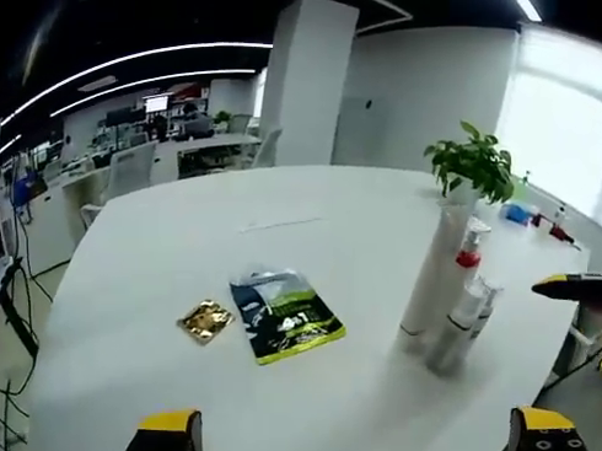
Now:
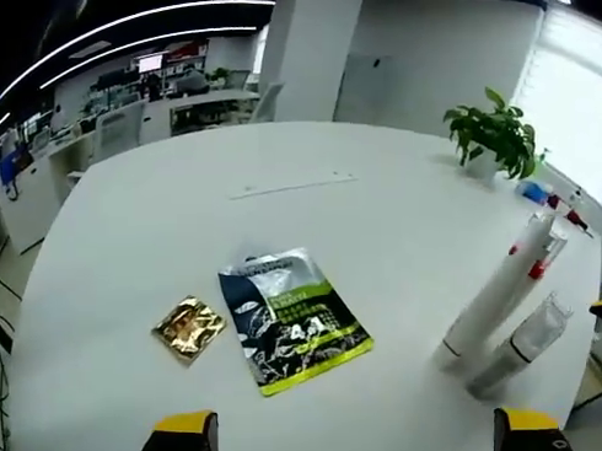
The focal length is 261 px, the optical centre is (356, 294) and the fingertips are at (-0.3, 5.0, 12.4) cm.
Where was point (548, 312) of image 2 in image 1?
[472, 286]
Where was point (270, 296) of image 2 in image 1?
[269, 299]
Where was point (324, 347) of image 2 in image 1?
[308, 332]
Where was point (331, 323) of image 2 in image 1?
[314, 317]
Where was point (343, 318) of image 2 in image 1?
[323, 314]
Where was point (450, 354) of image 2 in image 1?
[406, 335]
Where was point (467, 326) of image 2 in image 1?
[413, 306]
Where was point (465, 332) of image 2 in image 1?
[413, 315]
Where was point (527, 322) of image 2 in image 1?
[458, 298]
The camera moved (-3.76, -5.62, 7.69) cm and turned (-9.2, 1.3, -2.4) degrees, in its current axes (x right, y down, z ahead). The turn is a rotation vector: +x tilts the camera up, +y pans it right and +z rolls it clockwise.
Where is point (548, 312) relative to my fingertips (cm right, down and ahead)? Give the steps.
Same point in image 1: (472, 286)
Lens distortion: too large to triangulate
Depth ≈ 16.4 cm
Right of the camera ≈ 15.1 cm
Down from the camera ≈ 1.4 cm
From the fingertips = (right, down, depth) − fingertips = (15.1, 1.4, 16.4) − (-0.3, 5.0, 12.4) = (15.4, -3.6, 4.0) cm
Would closing now pinch that exact spot? no
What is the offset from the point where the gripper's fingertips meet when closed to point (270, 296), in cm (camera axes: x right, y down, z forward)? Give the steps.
Same point in image 1: (269, 299)
Lens distortion: small
Corrected for the turn = (269, 299) rotated by (9.2, -1.3, 2.4) degrees = (262, 253)
Parallax in y = 253 − 296 = -43 px
Pixels from centre = 253 − 294 = -41 px
Depth = (focal length × move down − pixels from centre × move ahead) / parallax = (261 × (-5.62) − (-41) × 7.69) / (-43) = (-1466.82 − (-315.29)) / (-43) = -1151.53 / (-43) = 26.8 cm
Right of the camera ≈ -9.2 cm
Down from the camera ≈ 0.2 cm
From the fingertips = (right, down, depth) − fingertips = (-9.2, 0.2, 26.8) − (-0.3, 5.0, 12.4) = (-8.9, -4.8, 14.4) cm
Would closing now pinch that exact spot? no
